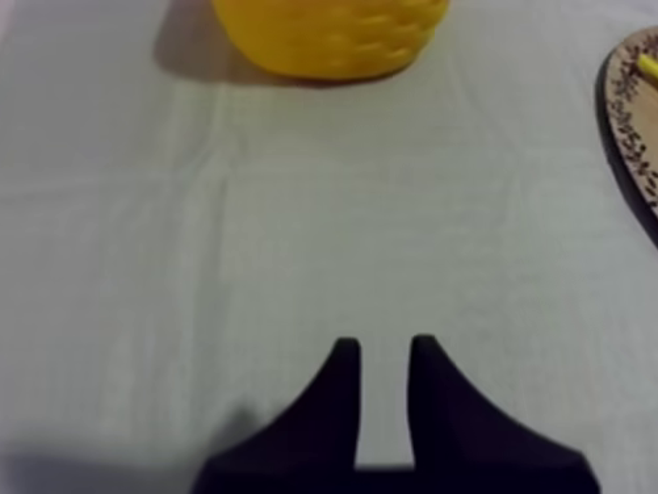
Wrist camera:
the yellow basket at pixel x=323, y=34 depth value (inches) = 11.8
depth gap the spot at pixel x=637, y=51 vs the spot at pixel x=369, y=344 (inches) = 3.8
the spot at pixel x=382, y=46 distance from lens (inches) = 12.4
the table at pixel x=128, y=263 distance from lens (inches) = 11.3
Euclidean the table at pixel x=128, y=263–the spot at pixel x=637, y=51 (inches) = 17.0
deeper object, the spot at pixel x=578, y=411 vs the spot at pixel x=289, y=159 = spot at pixel x=289, y=159
